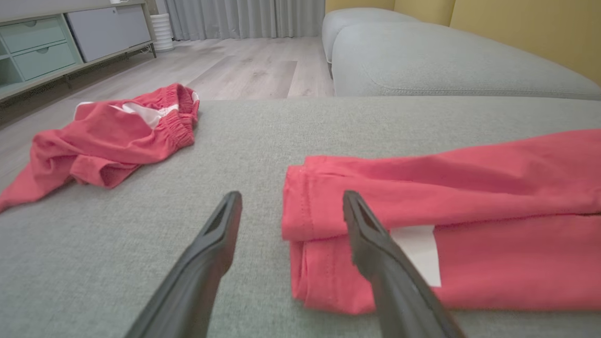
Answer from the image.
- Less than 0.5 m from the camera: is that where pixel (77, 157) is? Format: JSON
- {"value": true}
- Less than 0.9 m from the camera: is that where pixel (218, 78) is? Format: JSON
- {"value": false}
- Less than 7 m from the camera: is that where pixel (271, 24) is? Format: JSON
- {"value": true}
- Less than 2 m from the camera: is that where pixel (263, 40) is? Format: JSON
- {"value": false}
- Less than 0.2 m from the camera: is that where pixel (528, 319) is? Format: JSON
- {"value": true}
